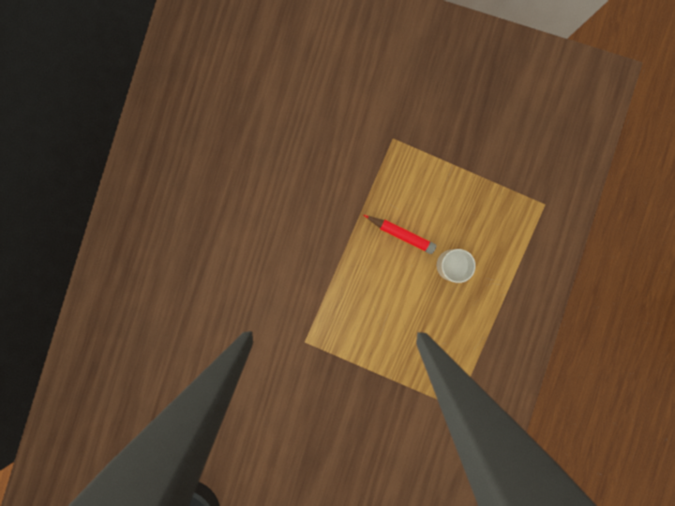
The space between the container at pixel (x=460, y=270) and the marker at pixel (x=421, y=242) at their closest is 1.2 cm.
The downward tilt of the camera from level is 90°.
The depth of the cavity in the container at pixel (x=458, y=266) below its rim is 1.9 cm.
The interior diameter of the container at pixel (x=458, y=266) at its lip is 3.9 cm.
